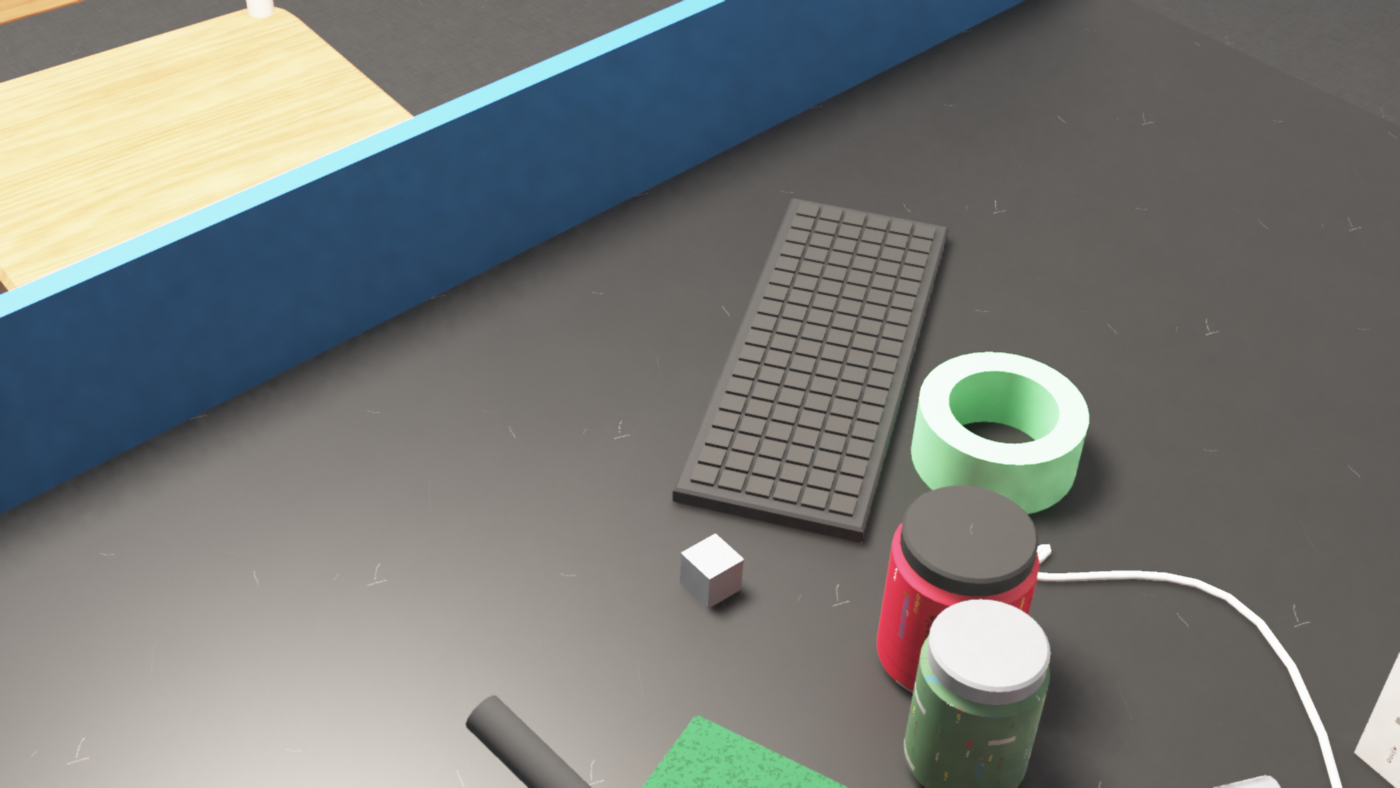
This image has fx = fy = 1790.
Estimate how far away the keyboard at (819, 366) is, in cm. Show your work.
Physical span ≈ 13.0 cm
Edge pixels: (733, 342), (903, 390)
Span in the image = sqrt((903 - 733)^2 + (390 - 342)^2) = 177 px
Distance from the camera = focal length * physical span / span in the image = 1790 * 13.0 / 177 = 131.5 cm
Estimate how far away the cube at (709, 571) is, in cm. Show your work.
Physical span ≈ 4.0 cm
Edge pixels: (684, 586), (738, 555)
Span in the image = sqrt((738 - 684)^2 + (586 - 555)^2) = 62 px
Distance from the camera = focal length * physical span / span in the image = 1790 * 4.0 / 62 = 115.5 cm
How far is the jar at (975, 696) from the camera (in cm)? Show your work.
Physical span ≈ 6.9 cm
Edge pixels: (915, 685), (1041, 709)
Span in the image = sqrt((1041 - 915)^2 + (709 - 685)^2) = 128 px
Distance from the camera = focal length * physical span / span in the image = 1790 * 6.9 / 128 = 96.5 cm
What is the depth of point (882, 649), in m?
1.097
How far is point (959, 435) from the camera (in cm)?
120.0
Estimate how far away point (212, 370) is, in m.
1.242
